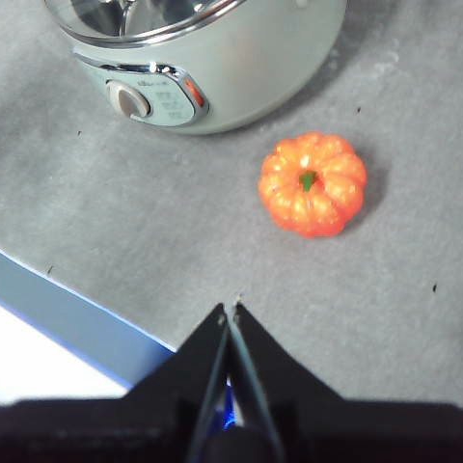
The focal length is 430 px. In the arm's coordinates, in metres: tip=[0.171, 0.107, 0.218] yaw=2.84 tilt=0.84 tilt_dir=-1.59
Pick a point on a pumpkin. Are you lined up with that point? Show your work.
Pumpkin: pixel (313, 184)
Going straight down, the gripper lands at: (313, 379)
Error right in the picture ≈ 0.017 m
Error up in the picture ≈ 0.132 m
Picture right, in the arm's axes = (cos(yaw), sin(yaw)) = (cos(2.84), sin(2.84)) = (-0.955, 0.297)
Picture up, in the arm's axes = (-sin(yaw), cos(yaw)) = (-0.297, -0.955)
Move = error right · picture right + error up · picture up = 0.017 · (-0.955, 0.297) + 0.132 · (-0.297, -0.955) = (-0.055, -0.121) m
Goal = tip + move = (0.171, 0.107) + (-0.055, -0.121) = (0.116, -0.014) m
Distance to move = √((-0.055)² + (-0.121)²) = 0.133 m
Lined up (within 0.02 m)? 0.133 ≥ 0.02, so no
